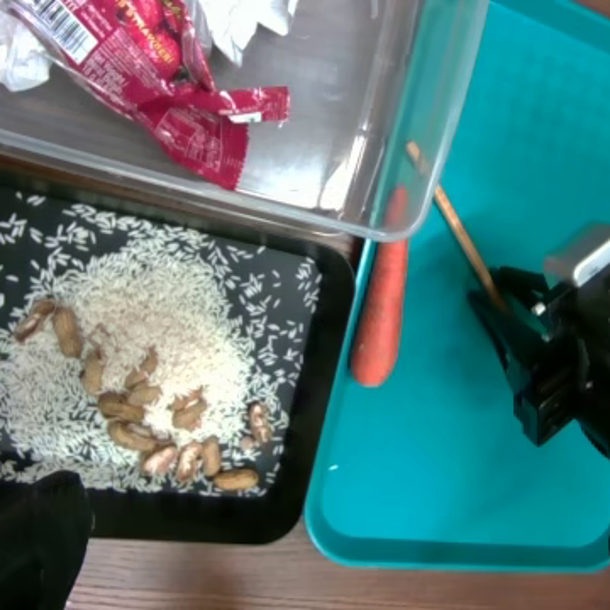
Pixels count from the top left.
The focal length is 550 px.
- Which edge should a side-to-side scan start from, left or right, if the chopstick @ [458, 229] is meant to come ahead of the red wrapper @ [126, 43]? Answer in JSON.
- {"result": "right"}
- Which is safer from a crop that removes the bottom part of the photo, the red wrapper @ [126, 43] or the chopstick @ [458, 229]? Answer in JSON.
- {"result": "the red wrapper"}
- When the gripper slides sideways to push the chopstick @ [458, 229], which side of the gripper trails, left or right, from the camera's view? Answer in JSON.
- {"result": "left"}
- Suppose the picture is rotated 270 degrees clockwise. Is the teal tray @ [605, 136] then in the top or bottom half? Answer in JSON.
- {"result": "top"}
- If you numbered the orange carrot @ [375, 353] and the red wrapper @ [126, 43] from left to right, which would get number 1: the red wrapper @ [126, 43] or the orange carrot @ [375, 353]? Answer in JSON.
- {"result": "the red wrapper"}
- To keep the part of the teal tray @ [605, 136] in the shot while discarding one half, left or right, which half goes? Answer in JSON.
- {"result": "left"}
